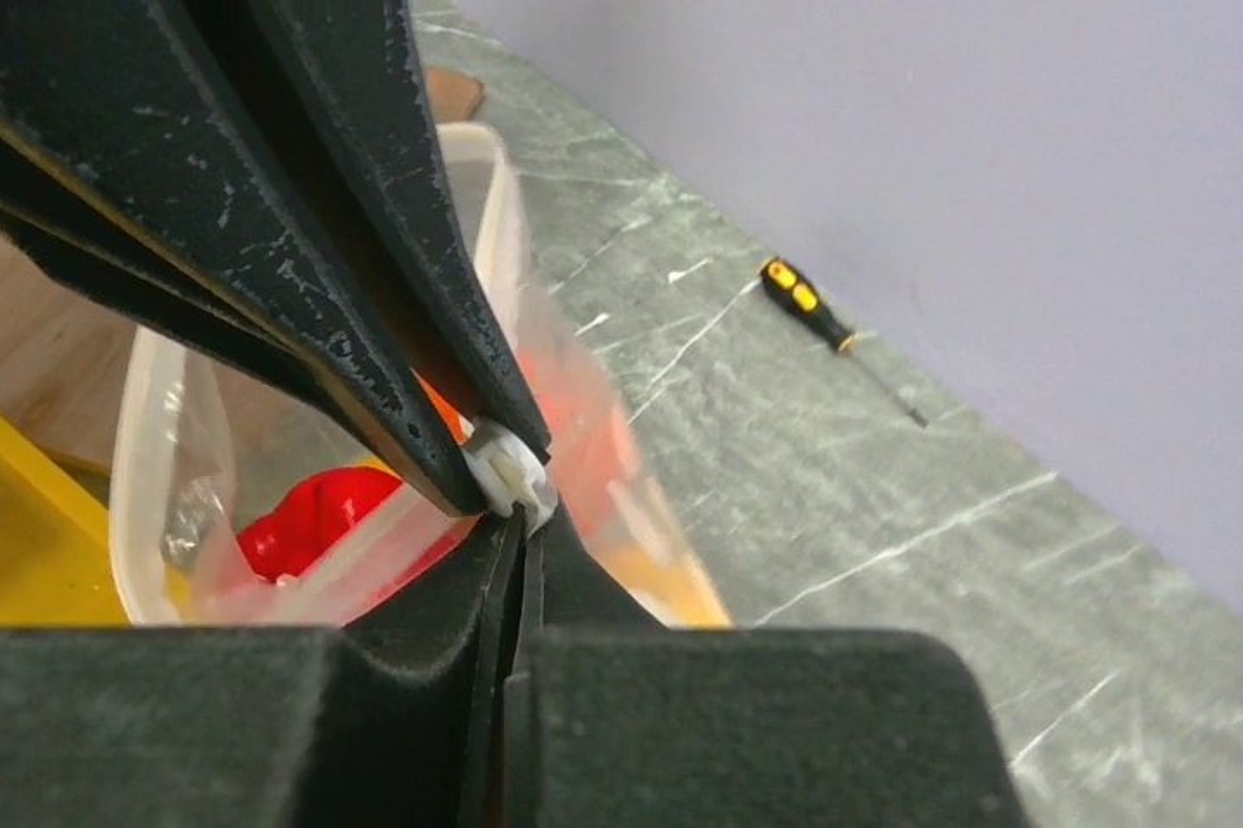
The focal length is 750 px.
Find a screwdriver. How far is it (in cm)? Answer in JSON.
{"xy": [791, 292], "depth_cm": 53.3}
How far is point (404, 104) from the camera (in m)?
0.08
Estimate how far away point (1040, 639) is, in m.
0.42
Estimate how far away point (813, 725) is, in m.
0.03
